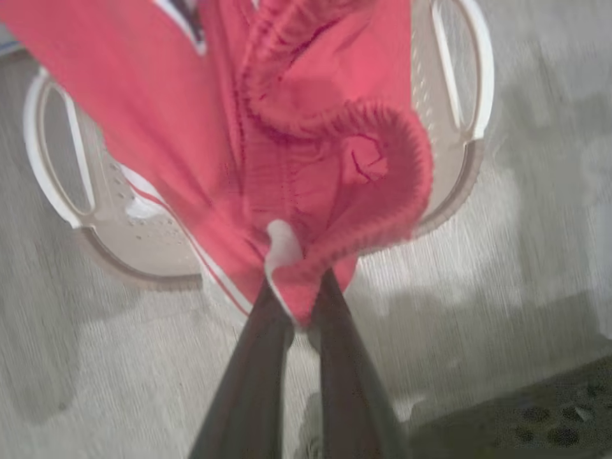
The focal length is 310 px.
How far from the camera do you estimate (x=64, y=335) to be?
14.19 inches

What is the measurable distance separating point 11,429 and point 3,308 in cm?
15.3

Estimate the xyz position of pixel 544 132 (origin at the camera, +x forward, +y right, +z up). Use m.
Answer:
(0.371, 0.290, 0.118)

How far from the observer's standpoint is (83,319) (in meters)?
0.362

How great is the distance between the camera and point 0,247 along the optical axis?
0.357 meters

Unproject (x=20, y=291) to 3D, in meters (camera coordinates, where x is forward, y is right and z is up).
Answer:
(0.358, -0.338, -0.073)

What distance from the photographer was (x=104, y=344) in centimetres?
36.2

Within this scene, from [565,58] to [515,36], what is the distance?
6.8 cm

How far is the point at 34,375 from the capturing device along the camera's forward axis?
35.8 cm

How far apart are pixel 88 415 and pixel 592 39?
0.778 m

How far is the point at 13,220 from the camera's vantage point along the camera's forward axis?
0.358m

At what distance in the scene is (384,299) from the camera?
0.375 metres

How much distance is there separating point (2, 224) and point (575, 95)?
2.320 feet

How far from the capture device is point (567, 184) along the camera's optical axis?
370 millimetres

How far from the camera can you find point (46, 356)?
14.14 inches

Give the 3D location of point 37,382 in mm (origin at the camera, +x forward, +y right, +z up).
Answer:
(358, -325, -184)
